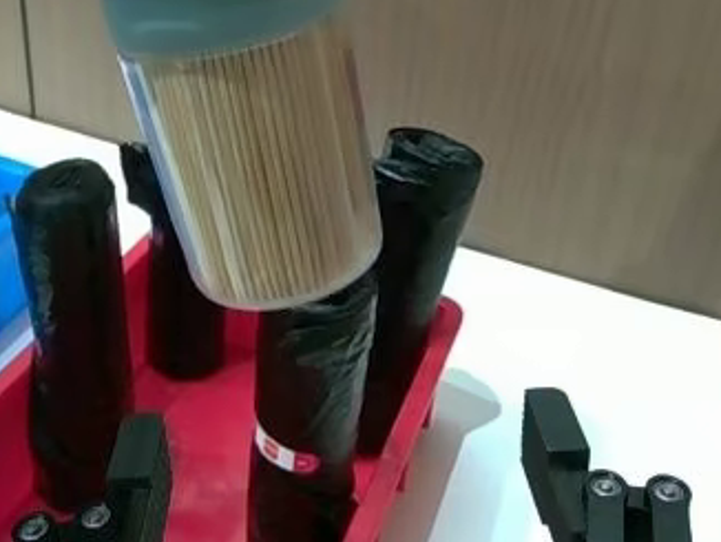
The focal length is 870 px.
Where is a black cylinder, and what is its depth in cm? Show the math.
Pixel: (67, 213)
Opposite edges: (34, 338), (125, 331)
Size in pixels = √((125 − 34)² + (338 − 331)²) = 91 px
Actual size ≈ 3.7 cm
Distance from the camera = focal length × actual size ÷ size in pixels = 870 × 3.7 ÷ 91 = 35.4 cm
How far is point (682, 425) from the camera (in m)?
0.489
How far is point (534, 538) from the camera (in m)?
0.415
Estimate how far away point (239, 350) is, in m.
0.506
